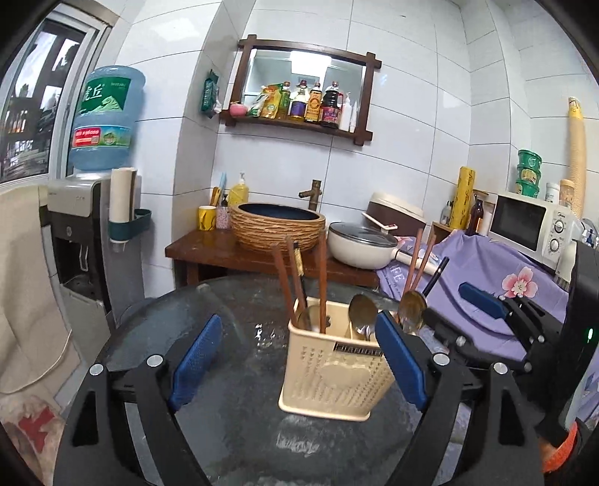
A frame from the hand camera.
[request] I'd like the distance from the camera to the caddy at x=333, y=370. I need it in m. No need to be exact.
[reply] Its depth is about 0.23 m.
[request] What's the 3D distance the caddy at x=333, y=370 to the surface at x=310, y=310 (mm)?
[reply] It's about 81 mm.
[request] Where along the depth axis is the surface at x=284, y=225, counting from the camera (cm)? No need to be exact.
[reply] Depth: 77 cm.
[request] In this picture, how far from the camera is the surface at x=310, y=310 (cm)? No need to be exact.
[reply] 28 cm from the camera.
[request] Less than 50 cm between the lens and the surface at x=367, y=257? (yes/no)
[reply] no
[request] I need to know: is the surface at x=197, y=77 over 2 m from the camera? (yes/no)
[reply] no
